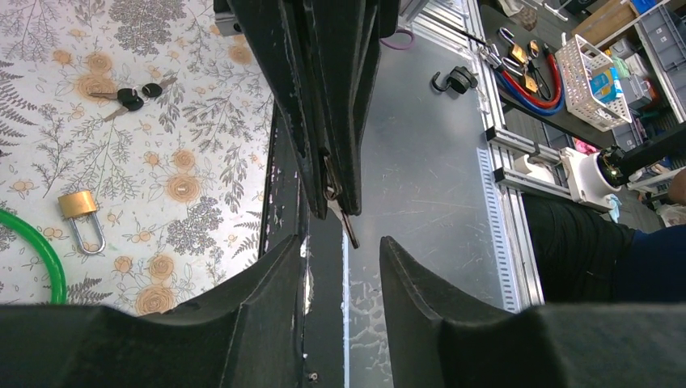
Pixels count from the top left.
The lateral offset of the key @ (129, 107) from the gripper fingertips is twenty-nine centimetres to the left.
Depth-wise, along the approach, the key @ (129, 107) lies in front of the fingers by thirty-one centimetres.
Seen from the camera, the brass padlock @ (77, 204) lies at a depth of thirty-nine centimetres.
